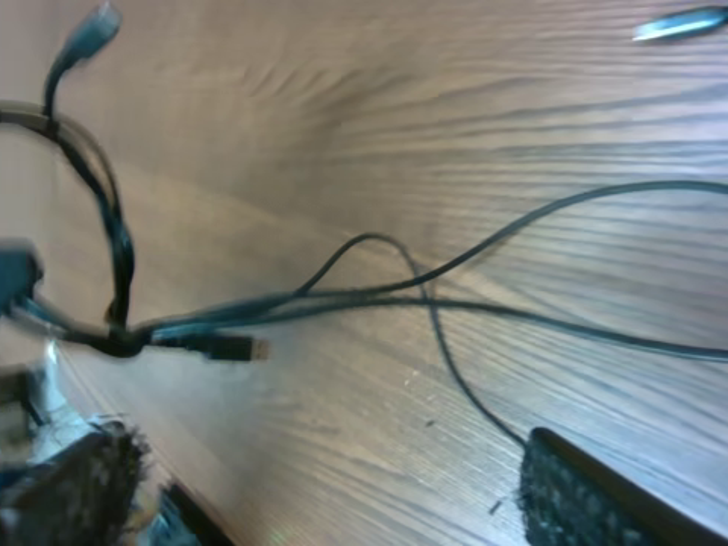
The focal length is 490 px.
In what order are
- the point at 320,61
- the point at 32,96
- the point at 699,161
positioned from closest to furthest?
the point at 699,161 < the point at 320,61 < the point at 32,96

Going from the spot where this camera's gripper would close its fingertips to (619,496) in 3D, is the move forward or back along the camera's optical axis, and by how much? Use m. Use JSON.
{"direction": "back", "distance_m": 0.026}

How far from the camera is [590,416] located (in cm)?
28.5

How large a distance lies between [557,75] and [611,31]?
32 mm

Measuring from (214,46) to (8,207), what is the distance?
0.50 metres

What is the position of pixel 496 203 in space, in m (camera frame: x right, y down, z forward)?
(0.081, -0.042, 0.307)

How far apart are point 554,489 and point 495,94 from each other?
265 millimetres

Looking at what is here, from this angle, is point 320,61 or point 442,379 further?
point 320,61

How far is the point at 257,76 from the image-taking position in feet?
1.43

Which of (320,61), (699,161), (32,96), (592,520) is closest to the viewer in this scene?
(592,520)

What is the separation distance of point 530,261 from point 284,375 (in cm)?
24.8

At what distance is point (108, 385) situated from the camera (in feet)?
2.31

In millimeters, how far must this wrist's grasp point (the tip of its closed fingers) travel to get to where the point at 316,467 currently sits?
366

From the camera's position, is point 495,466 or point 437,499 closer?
point 495,466

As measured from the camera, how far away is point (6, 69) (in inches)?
27.09

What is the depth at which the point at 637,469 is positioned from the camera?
0.27m

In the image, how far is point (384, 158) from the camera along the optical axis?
35.7 centimetres

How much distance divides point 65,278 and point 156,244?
30.9 cm

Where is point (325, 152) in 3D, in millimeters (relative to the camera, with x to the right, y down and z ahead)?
(-31, -96, 391)

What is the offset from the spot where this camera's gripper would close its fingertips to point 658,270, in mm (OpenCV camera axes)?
(155, -36, 162)

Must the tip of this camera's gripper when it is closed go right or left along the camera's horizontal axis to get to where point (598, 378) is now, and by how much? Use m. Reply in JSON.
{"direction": "right", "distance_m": 0.135}

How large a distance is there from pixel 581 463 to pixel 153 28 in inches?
24.11

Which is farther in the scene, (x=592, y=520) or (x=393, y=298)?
(x=393, y=298)

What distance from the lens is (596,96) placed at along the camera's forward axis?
26.7 cm

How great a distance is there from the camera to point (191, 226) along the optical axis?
0.52 meters

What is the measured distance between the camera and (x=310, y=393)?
429 millimetres

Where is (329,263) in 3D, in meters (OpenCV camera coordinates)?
(-0.028, -0.008, 0.400)
